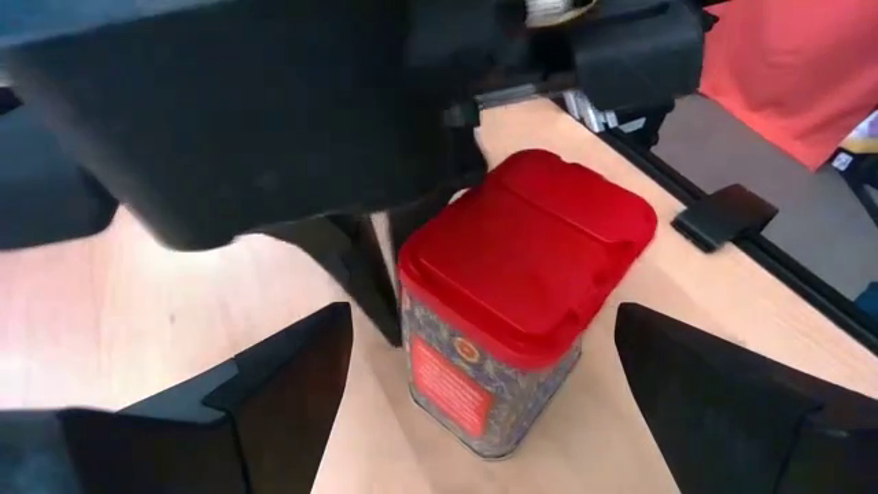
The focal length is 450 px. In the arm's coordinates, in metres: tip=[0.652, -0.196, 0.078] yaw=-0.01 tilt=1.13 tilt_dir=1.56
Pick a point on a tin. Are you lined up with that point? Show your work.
Tin: pixel (521, 294)
Going straight down, the gripper lands at: (483, 329)
Gap right in the image ≈ 0.007 m
Gap up in the image ≈ -0.001 m
Image right, in the arm's axes = (cos(yaw), sin(yaw)) = (cos(-0.01), sin(-0.01)) = (1.000, -0.010)
Image up, in the arm's axes = (-sin(yaw), cos(yaw)) = (0.010, 1.000)
Move = gap right × image right + gap up × image up = 0.007 × (1.000, -0.010) + (-0.001) × (0.010, 1.000) = (0.007, -0.001) m
Goal = tip + move = (0.652, -0.196) + (0.007, -0.001) = (0.659, -0.197) m
Length of the move = √(0.007² + (-0.001)²) = 0.007 m
Lined up (within 0.02 m)? 0.007 < 0.02, so yes
